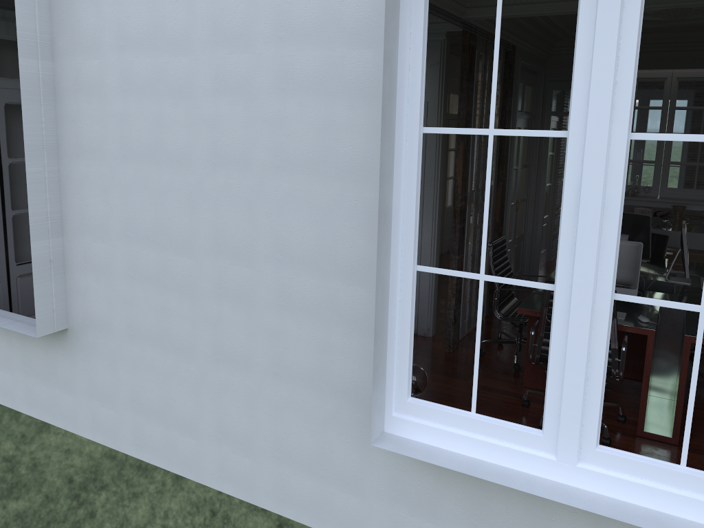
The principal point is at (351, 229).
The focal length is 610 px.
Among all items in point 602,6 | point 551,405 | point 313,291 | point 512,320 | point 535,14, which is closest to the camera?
point 602,6

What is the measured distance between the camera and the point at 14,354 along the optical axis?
407 cm

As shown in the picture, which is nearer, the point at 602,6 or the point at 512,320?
the point at 602,6

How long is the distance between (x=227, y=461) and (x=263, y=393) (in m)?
0.50

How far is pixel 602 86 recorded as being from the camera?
1.99 m

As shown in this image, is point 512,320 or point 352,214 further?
point 512,320

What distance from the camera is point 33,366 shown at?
3.99m

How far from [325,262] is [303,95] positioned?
0.75 metres

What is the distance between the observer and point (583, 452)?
86.7 inches

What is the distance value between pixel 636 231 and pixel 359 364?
3918mm

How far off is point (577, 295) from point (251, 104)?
166 centimetres

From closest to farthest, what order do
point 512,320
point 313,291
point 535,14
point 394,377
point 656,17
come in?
point 394,377 < point 313,291 < point 535,14 < point 512,320 < point 656,17

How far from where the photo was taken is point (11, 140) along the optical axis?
5.35 metres

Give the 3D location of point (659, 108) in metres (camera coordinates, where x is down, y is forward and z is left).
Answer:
(-1.43, 7.19, -3.63)

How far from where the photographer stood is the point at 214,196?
3.04m

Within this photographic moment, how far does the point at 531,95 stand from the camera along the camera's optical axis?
284 inches

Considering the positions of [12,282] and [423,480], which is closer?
[423,480]

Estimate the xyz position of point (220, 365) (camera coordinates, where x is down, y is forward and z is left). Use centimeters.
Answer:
(71, 318, 69)

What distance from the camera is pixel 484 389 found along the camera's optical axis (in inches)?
183

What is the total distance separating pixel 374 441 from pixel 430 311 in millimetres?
3292

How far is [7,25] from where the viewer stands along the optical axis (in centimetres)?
484

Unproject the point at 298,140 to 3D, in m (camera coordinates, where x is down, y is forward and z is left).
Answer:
(-0.40, 2.75, 0.24)

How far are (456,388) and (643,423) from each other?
130 centimetres
